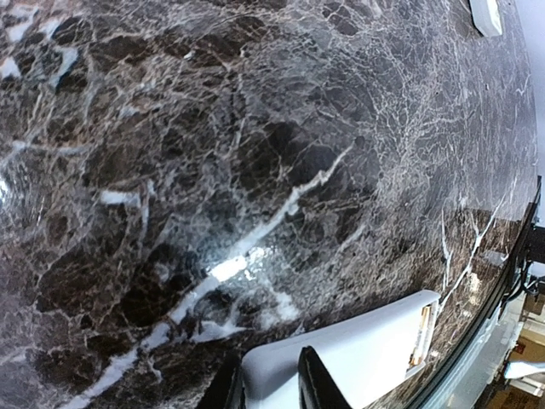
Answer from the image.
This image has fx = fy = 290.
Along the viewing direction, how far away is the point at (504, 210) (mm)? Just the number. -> 260
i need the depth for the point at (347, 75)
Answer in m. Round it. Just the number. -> 0.11
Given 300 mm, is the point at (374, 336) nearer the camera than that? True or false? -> true
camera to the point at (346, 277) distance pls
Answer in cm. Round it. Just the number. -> 12
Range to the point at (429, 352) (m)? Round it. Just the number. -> 0.20
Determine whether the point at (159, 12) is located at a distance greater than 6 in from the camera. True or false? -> false
